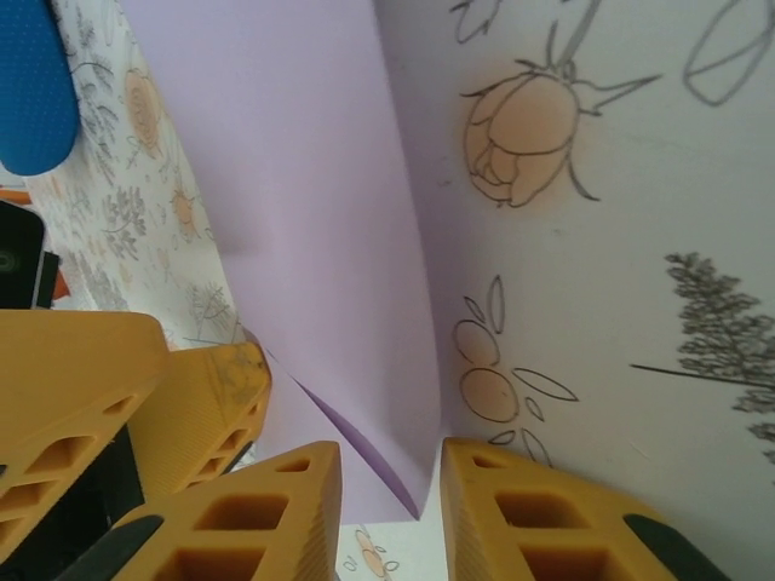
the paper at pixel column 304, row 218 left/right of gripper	left
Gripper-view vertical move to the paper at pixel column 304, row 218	up
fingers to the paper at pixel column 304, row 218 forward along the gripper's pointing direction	4 centimeters
